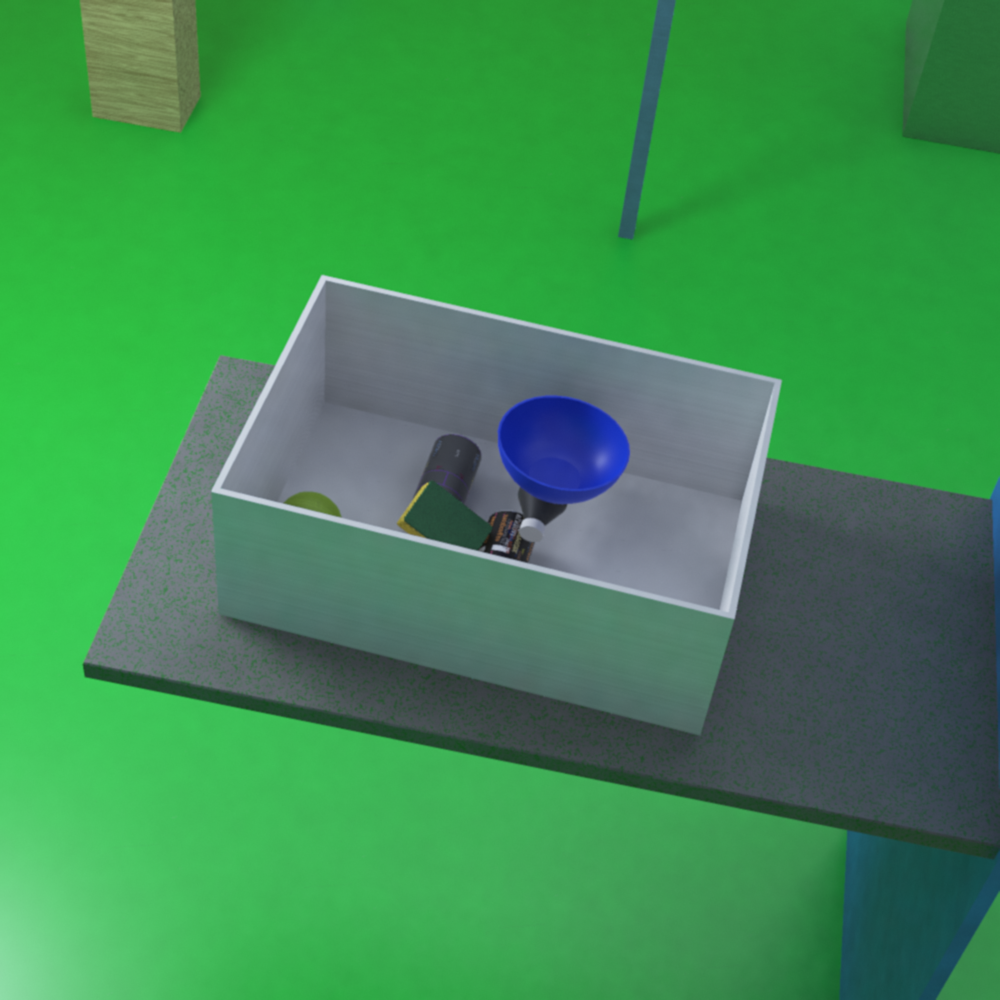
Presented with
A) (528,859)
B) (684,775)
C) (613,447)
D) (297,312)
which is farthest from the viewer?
(297,312)

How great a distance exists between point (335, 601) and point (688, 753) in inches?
17.76

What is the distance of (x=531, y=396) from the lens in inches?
87.72

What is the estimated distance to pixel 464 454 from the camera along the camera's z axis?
2.197 meters

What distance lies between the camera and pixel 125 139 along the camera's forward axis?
410.9cm

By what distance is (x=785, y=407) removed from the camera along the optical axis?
3657mm

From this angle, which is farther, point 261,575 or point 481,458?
point 481,458

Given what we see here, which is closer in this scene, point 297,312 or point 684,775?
point 684,775

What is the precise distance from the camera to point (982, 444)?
362.9 cm

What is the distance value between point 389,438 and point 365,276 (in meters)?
1.607

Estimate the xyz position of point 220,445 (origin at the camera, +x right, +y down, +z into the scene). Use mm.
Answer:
(-373, -73, 2262)

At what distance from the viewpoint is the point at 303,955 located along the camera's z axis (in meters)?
2.695

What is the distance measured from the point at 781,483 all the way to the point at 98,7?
2.368 meters

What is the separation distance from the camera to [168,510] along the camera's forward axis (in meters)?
2.176

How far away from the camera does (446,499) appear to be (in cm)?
208.3

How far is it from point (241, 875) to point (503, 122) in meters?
2.218

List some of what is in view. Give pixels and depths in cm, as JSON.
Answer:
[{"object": "sponge", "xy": [443, 519], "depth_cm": 207.7}]

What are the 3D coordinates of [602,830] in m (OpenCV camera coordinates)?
(0.175, 0.565, 2.898)
